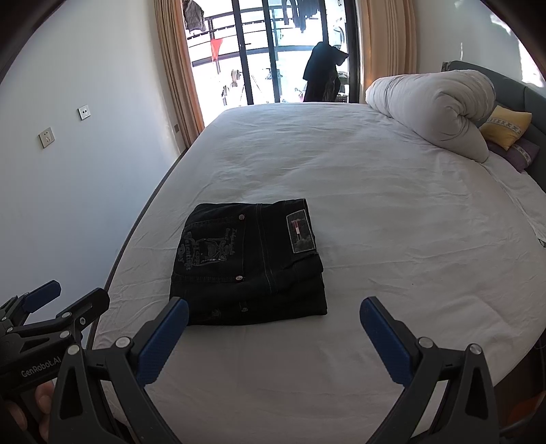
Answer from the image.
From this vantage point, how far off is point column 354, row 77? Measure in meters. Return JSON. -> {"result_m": 2.001}
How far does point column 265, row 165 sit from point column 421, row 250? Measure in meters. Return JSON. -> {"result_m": 0.527}
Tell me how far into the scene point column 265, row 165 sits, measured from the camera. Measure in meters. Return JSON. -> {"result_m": 0.666}
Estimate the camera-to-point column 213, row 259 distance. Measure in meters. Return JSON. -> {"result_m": 0.376}
